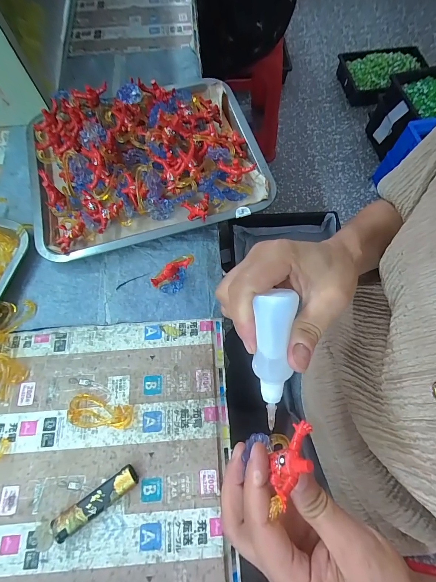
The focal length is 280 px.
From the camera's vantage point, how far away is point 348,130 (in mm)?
1377

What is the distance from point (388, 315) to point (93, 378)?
1.073 ft

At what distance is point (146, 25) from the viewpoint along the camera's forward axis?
0.541m

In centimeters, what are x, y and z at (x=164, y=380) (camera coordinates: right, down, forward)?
(-5.9, 9.9, 30.9)

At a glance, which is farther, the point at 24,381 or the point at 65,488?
the point at 24,381

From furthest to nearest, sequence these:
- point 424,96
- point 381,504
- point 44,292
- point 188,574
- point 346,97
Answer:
point 346,97 > point 424,96 > point 44,292 > point 381,504 > point 188,574

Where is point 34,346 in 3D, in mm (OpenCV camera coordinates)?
(-210, 64, 321)

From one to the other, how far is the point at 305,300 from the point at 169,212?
0.783 ft

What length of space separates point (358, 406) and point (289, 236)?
98.8 centimetres

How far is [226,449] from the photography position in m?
0.292

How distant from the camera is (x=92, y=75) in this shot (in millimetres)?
488

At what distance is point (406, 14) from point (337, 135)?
43.65 inches

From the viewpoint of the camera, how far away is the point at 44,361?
316 mm

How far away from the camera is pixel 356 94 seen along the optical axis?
1374mm

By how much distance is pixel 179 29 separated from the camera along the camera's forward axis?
537mm

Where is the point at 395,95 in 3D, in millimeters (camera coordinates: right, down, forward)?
(750, -825, 1187)

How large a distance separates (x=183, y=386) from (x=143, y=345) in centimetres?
6.5

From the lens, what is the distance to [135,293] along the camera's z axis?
0.343 metres

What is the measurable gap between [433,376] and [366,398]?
8.4 cm

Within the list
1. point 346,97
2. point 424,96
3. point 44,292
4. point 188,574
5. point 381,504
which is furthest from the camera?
point 346,97

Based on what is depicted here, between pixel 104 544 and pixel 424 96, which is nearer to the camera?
pixel 104 544

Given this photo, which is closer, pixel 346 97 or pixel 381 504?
pixel 381 504

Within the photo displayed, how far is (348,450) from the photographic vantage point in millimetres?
296
